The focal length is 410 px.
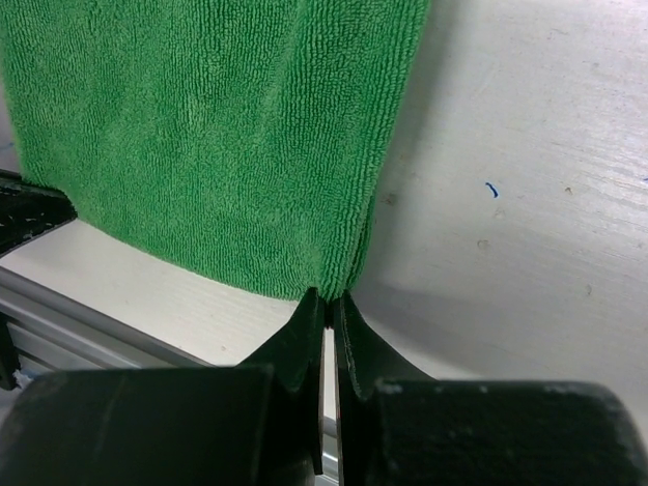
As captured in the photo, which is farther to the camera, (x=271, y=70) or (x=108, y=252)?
(x=108, y=252)

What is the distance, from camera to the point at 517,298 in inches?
5.06

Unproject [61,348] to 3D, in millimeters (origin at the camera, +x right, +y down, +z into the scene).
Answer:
(-166, 67, 258)

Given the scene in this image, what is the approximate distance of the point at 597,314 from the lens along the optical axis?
12.1 centimetres

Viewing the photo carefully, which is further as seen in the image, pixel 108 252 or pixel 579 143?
pixel 108 252

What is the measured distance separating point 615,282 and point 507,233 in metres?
0.033

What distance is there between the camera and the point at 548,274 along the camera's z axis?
4.76 inches

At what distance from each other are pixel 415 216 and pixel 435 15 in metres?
0.056

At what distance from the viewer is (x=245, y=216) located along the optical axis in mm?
147

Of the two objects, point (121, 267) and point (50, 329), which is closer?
point (121, 267)

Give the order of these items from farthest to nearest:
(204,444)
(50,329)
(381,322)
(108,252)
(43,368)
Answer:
(43,368) > (50,329) > (108,252) > (381,322) > (204,444)

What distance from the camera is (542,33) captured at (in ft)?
0.316

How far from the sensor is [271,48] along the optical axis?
4.69 inches

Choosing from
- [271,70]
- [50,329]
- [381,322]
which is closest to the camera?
[271,70]

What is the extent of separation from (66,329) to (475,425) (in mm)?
273

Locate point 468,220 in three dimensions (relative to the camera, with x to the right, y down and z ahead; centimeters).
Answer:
(4.4, -0.7, 12.4)

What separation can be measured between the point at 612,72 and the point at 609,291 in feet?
0.200

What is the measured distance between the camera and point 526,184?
113 millimetres

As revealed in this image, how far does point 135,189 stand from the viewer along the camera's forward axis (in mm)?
162

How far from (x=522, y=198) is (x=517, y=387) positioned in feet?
0.312

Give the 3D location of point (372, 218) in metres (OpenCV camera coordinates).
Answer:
(0.016, -0.008, 0.135)

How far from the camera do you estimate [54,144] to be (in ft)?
0.546
